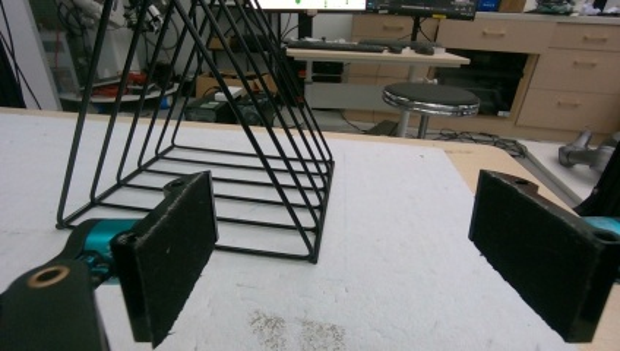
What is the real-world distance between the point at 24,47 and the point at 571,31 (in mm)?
3098

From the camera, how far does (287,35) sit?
2.942 m

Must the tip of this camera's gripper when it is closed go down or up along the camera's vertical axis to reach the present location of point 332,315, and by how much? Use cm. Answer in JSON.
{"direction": "down", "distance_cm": 6.9}

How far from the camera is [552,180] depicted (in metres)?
1.752

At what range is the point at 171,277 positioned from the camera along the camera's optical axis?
0.237 feet

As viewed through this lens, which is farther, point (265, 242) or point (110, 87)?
point (110, 87)

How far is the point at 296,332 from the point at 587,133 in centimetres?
247.5

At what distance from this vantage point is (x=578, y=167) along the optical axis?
1835 mm

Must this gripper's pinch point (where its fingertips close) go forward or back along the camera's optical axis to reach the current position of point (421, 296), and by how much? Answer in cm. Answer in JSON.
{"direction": "forward", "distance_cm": 7.8}

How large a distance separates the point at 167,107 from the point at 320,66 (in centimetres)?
136.0

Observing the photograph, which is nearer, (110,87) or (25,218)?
(25,218)

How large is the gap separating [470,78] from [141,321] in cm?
263.9

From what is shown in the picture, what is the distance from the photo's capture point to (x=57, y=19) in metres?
2.249

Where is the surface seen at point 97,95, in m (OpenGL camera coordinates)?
(-1.680, 0.637, -2.494)

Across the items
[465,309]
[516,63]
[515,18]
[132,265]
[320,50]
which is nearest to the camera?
[132,265]

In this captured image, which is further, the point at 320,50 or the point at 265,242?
the point at 320,50

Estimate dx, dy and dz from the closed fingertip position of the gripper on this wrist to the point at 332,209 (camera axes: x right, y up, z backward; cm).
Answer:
(1.1, -2.1, -15.9)

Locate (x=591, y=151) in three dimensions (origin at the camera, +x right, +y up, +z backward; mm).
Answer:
(1493, 131, -1665)

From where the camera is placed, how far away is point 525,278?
0.269 feet

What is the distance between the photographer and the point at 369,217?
26.4cm

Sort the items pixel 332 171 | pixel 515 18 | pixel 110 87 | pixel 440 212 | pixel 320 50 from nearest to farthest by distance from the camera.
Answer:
pixel 440 212
pixel 332 171
pixel 320 50
pixel 515 18
pixel 110 87

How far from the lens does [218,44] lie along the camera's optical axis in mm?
2869

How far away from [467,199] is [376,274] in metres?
0.144

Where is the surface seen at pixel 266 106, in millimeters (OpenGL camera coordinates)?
(-240, 396, -1793)

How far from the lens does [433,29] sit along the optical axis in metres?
2.180

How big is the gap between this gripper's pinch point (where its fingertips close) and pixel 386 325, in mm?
99

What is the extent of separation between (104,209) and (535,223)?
0.282 metres
